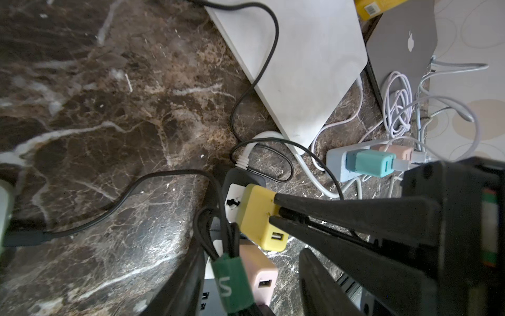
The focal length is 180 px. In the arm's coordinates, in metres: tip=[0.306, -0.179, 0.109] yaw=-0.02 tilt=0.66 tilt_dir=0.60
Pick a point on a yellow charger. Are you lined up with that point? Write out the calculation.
Yellow charger: pixel (256, 207)
Going straight down, the gripper lands at: (198, 202)
Gap right in the picture ≈ 0.032 m
Gap up in the picture ≈ 0.007 m (as if seen from straight overhead; perspective puts the point's pixel below the landing spot)
Picture right, in the arm's axes = (cos(yaw), sin(yaw)) = (cos(-0.02), sin(-0.02)) = (1.000, -0.020)
Picture up, in the arm's axes = (-sin(yaw), cos(yaw)) = (0.020, 1.000)
Move = gap right × picture right + gap up × picture up = 0.032 × (1.000, -0.020) + 0.007 × (0.020, 1.000) = (0.032, 0.006) m
Goal = tip + move = (0.306, -0.179) + (0.032, 0.006) = (0.338, -0.173) m
Distance to move = √(0.032² + 0.006²) = 0.033 m
Lined up (within 0.02 m)? 0.033 ≥ 0.02, so no
